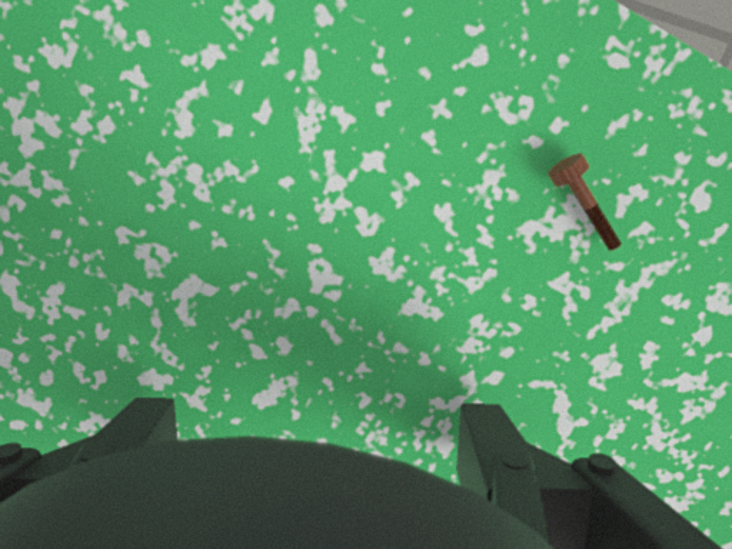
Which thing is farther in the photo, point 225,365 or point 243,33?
point 225,365

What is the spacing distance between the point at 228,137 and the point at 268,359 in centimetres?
4.9

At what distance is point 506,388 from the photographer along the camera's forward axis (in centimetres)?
12.6

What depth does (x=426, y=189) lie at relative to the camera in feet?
0.370

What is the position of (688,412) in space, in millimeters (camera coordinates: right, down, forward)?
(73, 31, 126)

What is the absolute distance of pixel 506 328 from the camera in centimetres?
12.1

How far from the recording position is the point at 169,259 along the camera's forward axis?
119 mm

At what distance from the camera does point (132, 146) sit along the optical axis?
0.367ft

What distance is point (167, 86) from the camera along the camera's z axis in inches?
4.26

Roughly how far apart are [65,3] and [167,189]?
0.125 feet

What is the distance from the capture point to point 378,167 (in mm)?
112

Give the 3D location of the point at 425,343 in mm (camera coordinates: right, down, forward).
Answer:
(13, 15, 123)

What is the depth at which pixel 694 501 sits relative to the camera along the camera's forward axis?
0.437ft

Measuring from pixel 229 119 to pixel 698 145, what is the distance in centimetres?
9.2

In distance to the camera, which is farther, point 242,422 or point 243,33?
point 242,422

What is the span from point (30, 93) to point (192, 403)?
0.073 m
